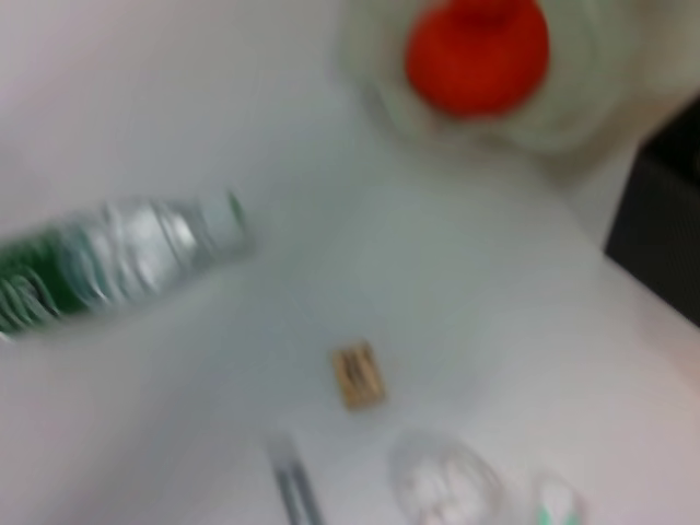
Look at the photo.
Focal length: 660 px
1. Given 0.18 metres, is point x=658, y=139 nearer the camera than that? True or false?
false
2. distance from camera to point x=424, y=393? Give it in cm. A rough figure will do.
Its depth is about 35 centimetres.
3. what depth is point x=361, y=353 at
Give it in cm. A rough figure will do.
I'd say 36 centimetres.
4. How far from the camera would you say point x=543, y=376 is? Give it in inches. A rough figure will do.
Roughly 13 inches from the viewpoint.
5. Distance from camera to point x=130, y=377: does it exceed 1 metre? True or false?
false
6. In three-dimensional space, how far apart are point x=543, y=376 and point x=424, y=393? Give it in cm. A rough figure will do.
Best guess: 6 centimetres.
